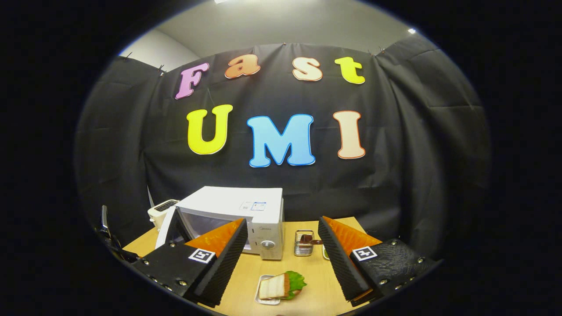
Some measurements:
The surface at 196,116 — depth?
roughly 66.4 cm

Can you see whether the surface at 299,125 or the surface at 204,242 is farther from the camera?
the surface at 299,125

Given the surface at 194,95 and the surface at 177,203, return the one farther from the camera.
the surface at 194,95

Quick one: depth of the surface at 391,181?
roughly 63.2 cm

The surface at 177,203 from the surface at 196,116, distance?
roughly 55.0 cm

What's the length of the vector from the surface at 391,181 to the surface at 265,167?
roughly 74.9 cm

